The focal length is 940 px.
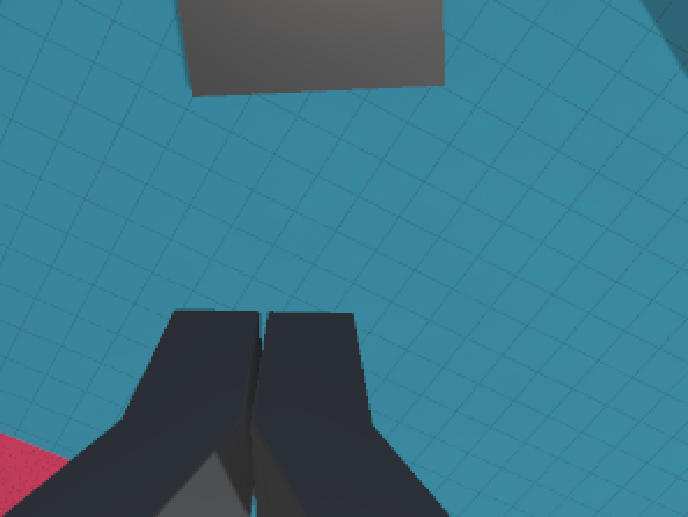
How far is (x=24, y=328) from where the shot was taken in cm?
35.8

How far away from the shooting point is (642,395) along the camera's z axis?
0.37 m

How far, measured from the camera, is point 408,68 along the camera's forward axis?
292mm

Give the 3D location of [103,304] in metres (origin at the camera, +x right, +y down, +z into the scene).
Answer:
(-0.088, 0.017, 0.351)

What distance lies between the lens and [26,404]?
1.242 feet

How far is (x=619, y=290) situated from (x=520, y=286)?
3.6 cm

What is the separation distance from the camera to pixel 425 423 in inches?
14.87

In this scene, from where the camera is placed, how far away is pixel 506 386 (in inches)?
14.41

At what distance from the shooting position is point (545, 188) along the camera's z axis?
0.32 metres

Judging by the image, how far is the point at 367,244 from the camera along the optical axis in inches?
13.09

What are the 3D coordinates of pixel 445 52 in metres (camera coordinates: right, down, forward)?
(0.032, -0.065, 0.292)

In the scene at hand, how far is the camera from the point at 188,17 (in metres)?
0.28

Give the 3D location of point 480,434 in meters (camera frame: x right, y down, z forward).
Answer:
(0.054, 0.070, 0.380)
